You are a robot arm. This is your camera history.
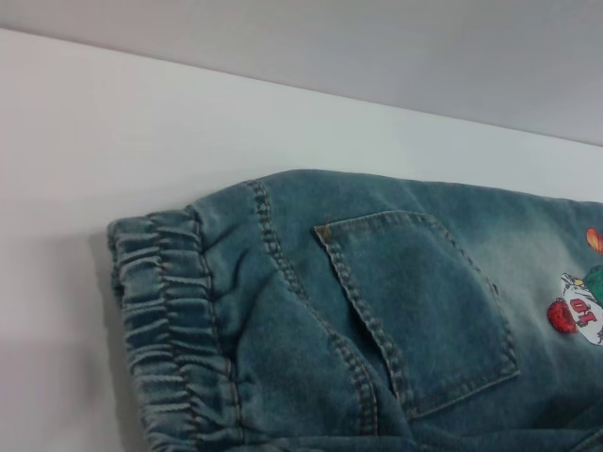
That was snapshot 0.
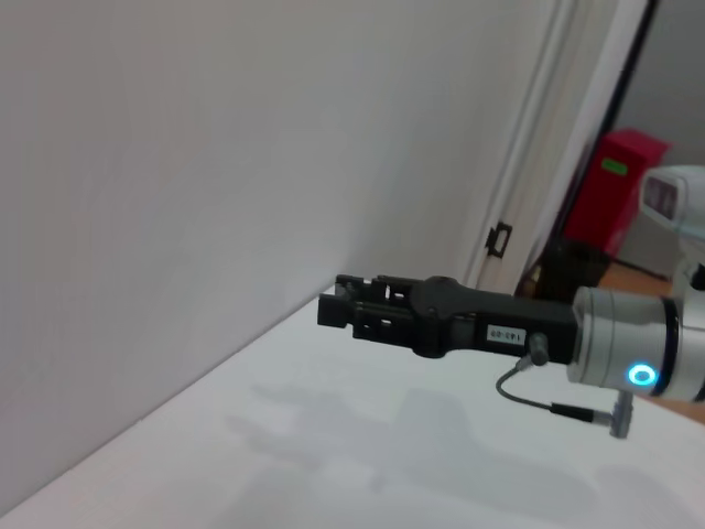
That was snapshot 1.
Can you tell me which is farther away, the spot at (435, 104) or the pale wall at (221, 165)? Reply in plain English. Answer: The spot at (435, 104) is deeper.
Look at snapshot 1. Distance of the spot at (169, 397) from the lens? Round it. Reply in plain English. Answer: The depth is 21in.
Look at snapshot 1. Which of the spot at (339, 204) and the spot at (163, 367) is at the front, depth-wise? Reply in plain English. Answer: The closer one is the spot at (163, 367).
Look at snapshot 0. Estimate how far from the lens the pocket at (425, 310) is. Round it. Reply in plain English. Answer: I'd estimate 13in.
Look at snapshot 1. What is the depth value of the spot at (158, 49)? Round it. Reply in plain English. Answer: Approximately 15in.
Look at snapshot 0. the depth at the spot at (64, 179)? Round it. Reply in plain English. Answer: 11in.
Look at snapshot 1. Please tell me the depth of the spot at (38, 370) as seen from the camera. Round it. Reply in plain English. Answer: Close to 15in.
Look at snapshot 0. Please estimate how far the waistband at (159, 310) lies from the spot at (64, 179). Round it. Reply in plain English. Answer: Around 3in, point to point.
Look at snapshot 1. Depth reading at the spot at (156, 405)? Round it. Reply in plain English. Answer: 20in from the camera.
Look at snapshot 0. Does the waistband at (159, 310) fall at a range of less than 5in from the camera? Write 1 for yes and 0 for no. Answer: 0
